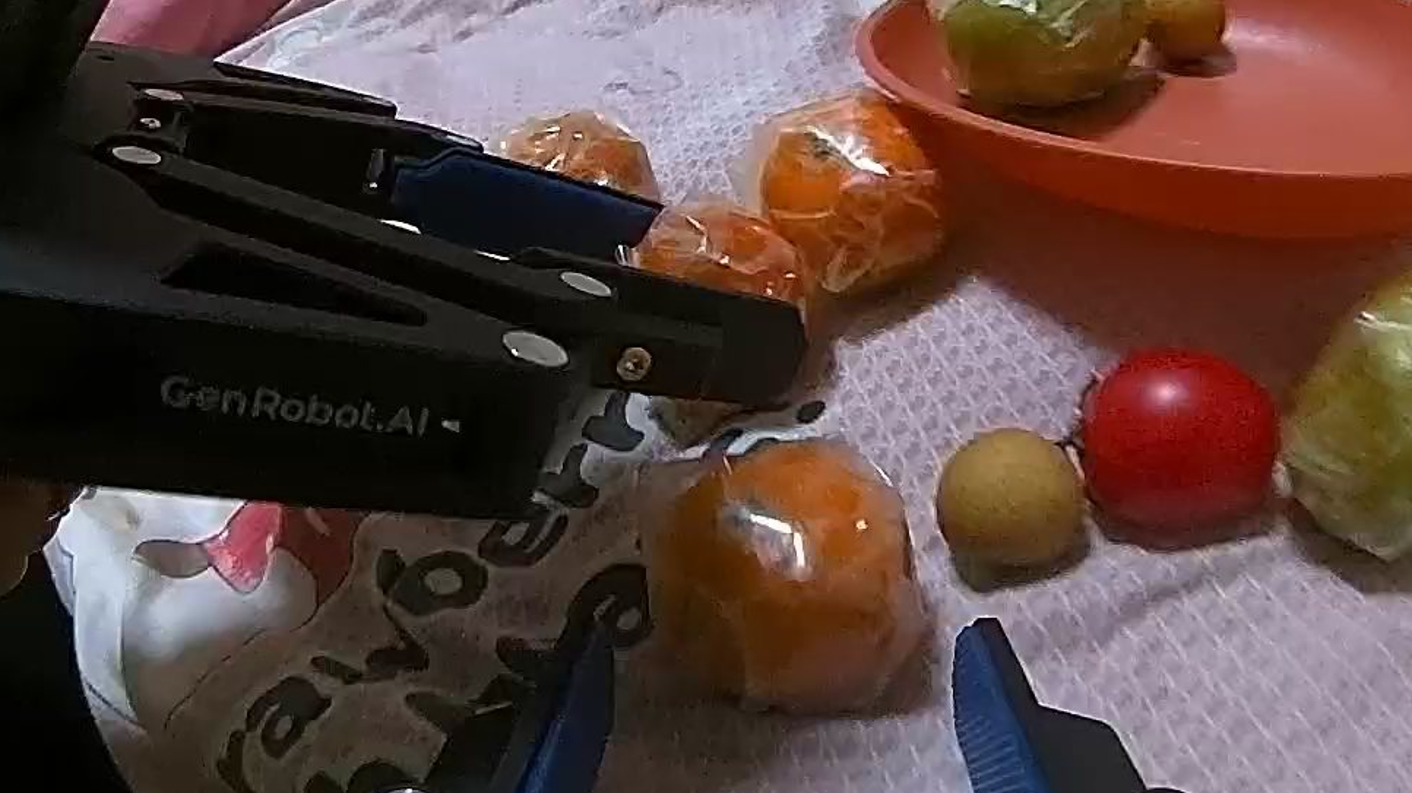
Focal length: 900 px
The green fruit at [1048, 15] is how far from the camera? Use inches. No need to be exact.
I'd say 7 in.

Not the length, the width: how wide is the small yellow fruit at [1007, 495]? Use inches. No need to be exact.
Best guess: 1 in.

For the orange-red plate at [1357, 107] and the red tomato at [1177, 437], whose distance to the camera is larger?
The more distant is the orange-red plate.

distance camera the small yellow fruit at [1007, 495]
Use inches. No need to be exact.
Roughly 5 in from the viewpoint.

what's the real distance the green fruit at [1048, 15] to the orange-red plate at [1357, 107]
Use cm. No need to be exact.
Close to 8 cm.

